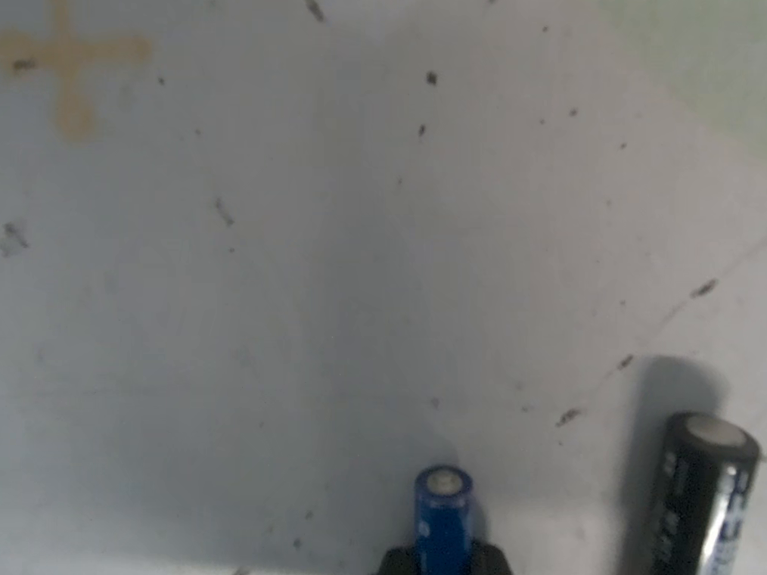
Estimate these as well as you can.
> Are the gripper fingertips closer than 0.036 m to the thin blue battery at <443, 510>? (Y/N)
Y.
